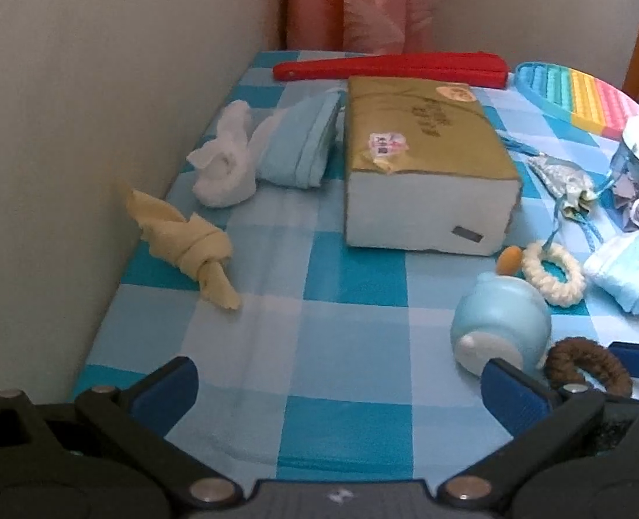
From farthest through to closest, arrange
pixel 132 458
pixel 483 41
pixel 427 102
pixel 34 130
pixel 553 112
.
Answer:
pixel 483 41 > pixel 553 112 > pixel 427 102 > pixel 34 130 > pixel 132 458

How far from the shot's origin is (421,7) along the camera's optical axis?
615 mm

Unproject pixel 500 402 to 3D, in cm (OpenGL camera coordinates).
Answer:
(5.5, -4.4, -11.9)

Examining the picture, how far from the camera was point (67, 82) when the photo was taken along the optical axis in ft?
0.547

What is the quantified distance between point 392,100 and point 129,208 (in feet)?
0.586

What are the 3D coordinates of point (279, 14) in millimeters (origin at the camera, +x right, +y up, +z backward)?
(-68, 391, -615)

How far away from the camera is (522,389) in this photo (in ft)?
0.348

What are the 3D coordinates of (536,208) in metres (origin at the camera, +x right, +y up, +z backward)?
(0.161, 0.038, -0.294)

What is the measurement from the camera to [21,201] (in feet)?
0.490

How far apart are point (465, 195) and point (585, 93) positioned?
0.401 meters

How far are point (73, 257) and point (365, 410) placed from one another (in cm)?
15.9

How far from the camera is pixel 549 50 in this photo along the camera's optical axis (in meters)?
1.041

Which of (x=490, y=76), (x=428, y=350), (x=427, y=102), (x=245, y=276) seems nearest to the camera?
(x=428, y=350)

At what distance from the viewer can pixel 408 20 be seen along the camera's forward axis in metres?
0.624

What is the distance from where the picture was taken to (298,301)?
9.09 inches

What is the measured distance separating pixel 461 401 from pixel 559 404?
0.102 m

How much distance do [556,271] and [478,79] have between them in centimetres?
31.1

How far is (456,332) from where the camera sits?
18.5cm

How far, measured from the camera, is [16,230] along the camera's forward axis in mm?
148

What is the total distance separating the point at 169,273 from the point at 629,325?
28.1cm

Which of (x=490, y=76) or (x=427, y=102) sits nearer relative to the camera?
(x=427, y=102)

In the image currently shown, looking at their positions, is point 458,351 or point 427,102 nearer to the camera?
point 458,351

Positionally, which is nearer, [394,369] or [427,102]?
[394,369]
